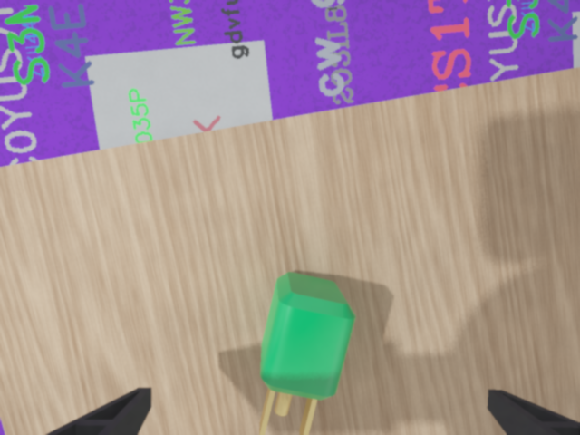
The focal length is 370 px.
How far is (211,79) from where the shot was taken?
4.77 inches

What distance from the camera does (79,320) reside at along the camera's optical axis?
0.126 meters

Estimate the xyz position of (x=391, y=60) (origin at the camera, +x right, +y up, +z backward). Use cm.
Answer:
(3.4, 5.2, -12.4)

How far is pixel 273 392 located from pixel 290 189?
0.207 ft

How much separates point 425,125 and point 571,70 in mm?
53

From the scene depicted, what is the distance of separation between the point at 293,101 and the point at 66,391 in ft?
0.415

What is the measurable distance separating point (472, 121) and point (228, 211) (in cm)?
8.8

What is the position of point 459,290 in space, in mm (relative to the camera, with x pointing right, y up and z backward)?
(61, -26, -133)

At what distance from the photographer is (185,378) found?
0.428 ft

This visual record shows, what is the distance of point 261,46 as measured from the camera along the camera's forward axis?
4.76 inches

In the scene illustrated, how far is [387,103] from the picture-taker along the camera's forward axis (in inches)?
4.90

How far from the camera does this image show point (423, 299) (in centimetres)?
13.2

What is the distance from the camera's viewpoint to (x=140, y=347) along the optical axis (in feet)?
0.421

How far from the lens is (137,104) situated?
4.75 inches

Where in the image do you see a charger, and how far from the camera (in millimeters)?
(304, 344), 100 millimeters
